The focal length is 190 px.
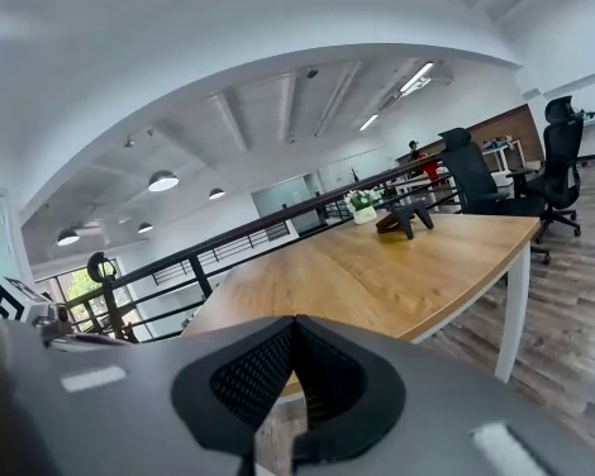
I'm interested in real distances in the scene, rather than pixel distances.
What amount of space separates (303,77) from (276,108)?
118.1 centimetres

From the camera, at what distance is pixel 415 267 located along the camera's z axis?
1.312ft

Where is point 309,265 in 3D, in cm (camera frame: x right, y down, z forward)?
(4.5, 10.1, 70.7)

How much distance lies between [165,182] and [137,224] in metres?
3.921

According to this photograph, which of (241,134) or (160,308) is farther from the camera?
(160,308)

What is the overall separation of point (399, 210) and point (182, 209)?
6582mm

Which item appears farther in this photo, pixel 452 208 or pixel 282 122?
pixel 282 122

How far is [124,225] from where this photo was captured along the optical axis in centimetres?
468.5

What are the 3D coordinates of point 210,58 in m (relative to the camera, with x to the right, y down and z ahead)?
(-0.650, -1.326, 1.013)

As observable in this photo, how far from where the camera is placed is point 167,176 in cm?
256.7

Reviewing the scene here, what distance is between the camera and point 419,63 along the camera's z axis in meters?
2.875

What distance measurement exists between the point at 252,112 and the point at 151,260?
571.4 centimetres

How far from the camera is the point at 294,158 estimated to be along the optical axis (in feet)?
20.139

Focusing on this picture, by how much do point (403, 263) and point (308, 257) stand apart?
1.394ft

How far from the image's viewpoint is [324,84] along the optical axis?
359.7 cm

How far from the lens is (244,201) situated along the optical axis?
6.048m

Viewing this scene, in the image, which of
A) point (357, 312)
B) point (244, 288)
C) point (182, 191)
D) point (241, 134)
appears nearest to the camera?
point (357, 312)

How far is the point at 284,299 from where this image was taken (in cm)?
51.2

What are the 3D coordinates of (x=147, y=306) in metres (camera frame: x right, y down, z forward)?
(-5.274, 2.511, 5.588)

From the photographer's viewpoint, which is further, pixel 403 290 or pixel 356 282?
pixel 356 282

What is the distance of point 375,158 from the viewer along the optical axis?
234.18 inches

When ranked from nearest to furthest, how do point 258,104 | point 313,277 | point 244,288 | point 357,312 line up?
point 357,312, point 313,277, point 244,288, point 258,104

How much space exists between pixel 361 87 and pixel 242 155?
13.392ft
